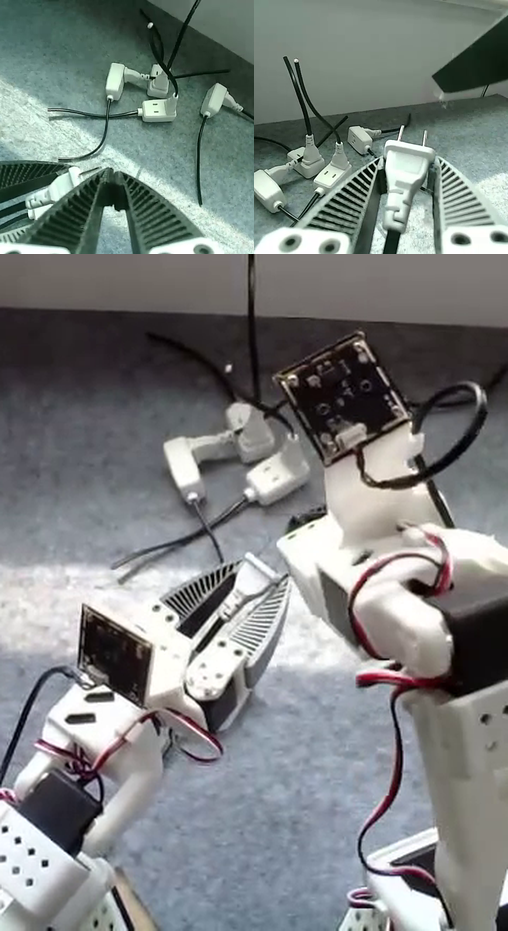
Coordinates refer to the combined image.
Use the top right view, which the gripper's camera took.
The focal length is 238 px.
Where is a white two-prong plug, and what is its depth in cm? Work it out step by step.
Position in the image: (405, 176)
Opposite edges: (391, 229), (411, 144)
Span in the image = sqrt((411 - 391)**2 + (229 - 144)**2) = 87 px
True span ~ 4.3 cm
Distance = focal length * true span / span in the image = 238 * 4.3 / 87 = 11.8 cm
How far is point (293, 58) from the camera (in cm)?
39.3
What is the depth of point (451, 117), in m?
0.55
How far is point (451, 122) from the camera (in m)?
0.53
